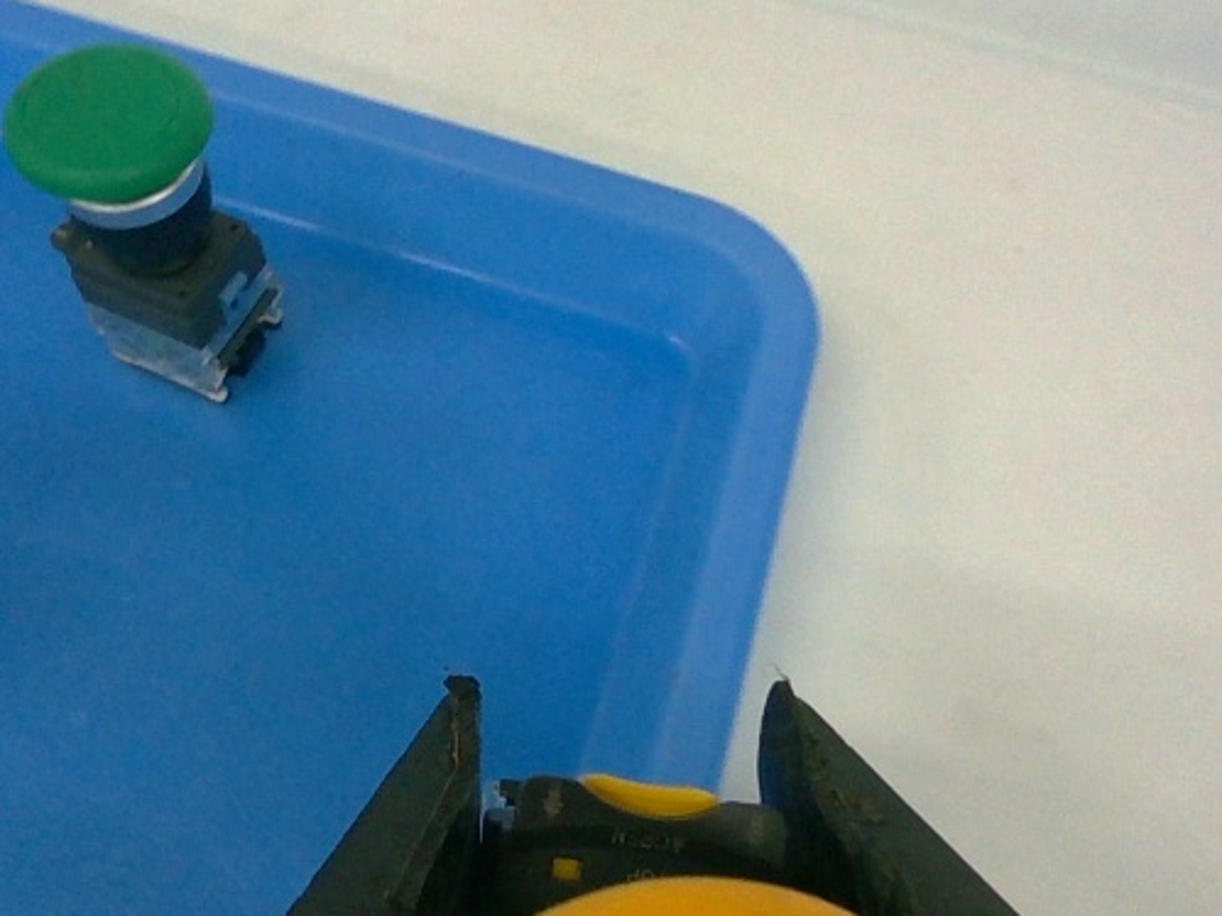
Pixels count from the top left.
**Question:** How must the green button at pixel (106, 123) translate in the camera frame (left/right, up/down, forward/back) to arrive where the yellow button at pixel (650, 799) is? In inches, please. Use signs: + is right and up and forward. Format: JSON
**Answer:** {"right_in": 3.6, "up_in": -3.9, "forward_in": -3.7}

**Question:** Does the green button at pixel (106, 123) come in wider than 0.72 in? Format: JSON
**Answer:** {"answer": true}

